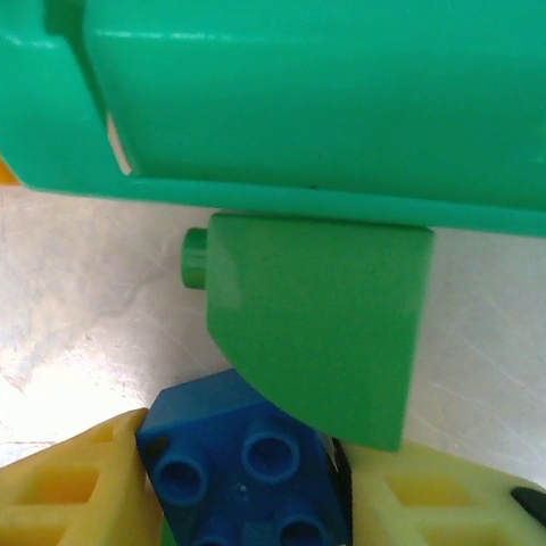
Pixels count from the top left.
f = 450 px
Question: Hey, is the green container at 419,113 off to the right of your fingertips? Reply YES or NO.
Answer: YES

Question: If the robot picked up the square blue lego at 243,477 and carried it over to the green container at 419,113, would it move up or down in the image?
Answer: up

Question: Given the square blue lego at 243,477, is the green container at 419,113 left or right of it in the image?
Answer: right

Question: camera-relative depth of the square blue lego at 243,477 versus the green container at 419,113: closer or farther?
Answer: farther

